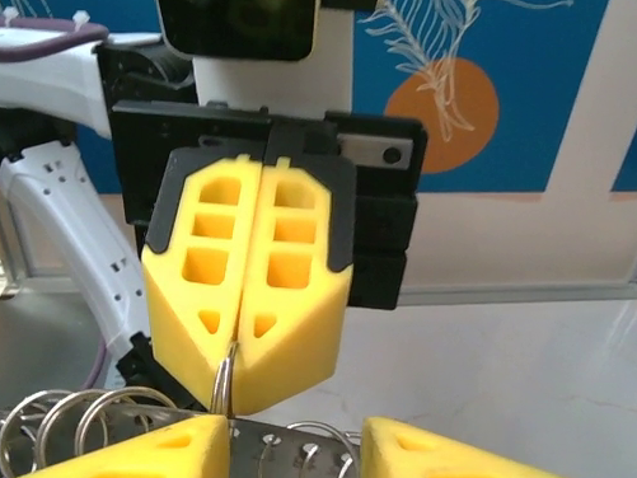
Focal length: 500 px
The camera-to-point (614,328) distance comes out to 715 millimetres.
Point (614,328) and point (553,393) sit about 188 millimetres from each other.
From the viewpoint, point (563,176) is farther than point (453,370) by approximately 156 millimetres.
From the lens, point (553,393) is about 599 millimetres away.
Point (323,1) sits 132 millimetres from the camera.
